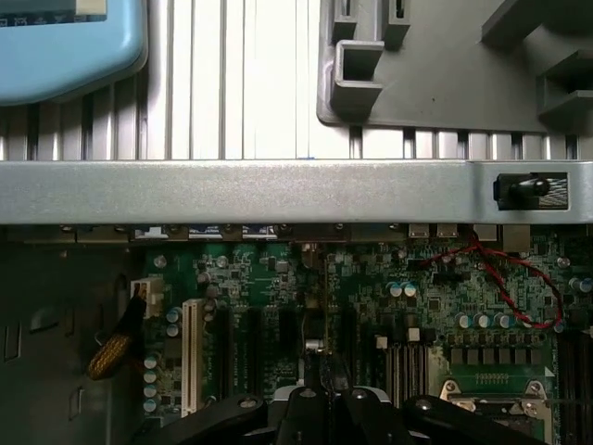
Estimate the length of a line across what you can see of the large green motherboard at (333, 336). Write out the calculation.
Actual span: about 27.6 cm
Edge pixels: (145, 336), (559, 336)
Span in pixels = 559 - 145 = 414 px
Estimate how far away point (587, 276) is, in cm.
24.3
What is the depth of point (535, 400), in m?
0.24
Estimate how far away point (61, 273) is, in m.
0.17
